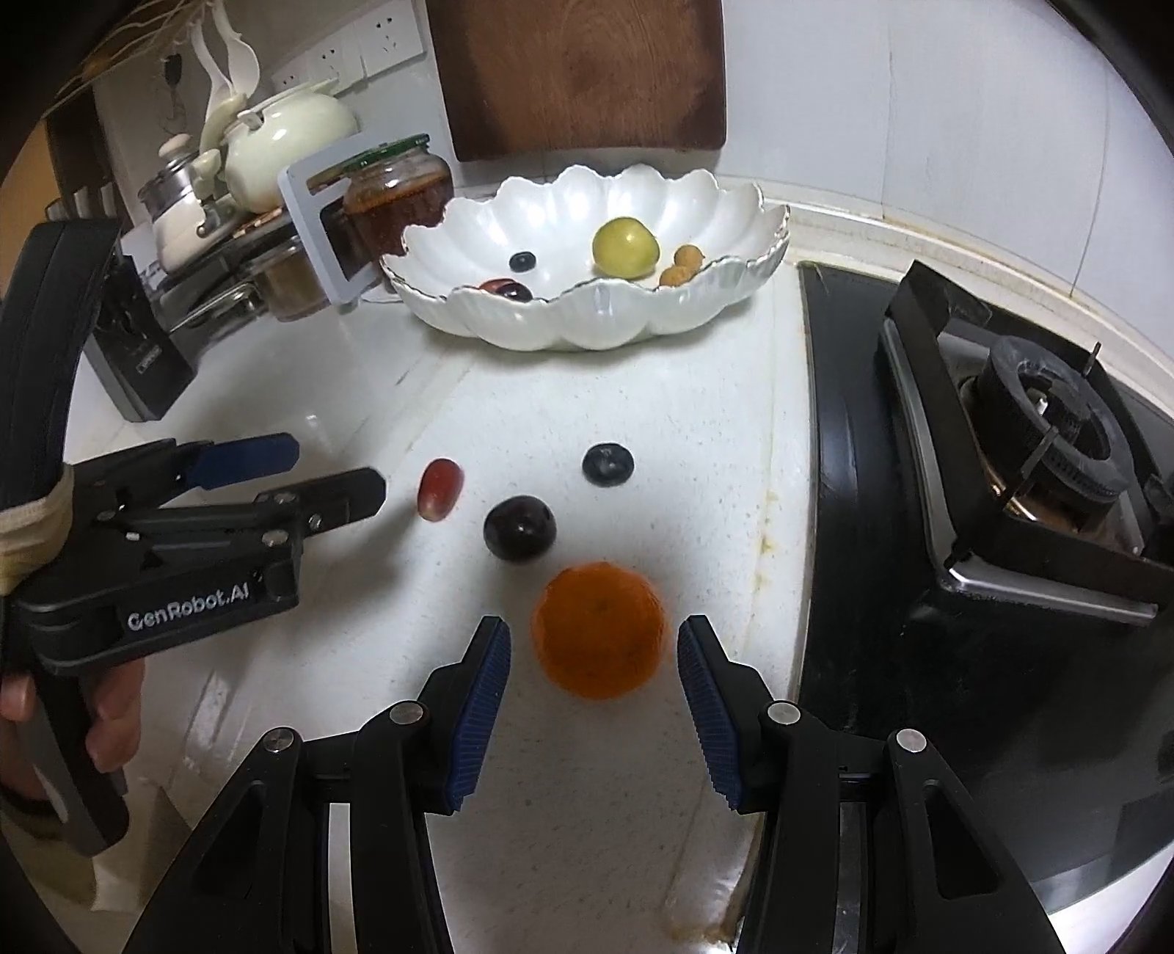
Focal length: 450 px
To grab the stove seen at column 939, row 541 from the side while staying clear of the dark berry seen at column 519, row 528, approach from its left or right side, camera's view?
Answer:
Right
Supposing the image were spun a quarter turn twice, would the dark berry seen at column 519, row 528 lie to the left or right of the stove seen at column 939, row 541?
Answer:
Right
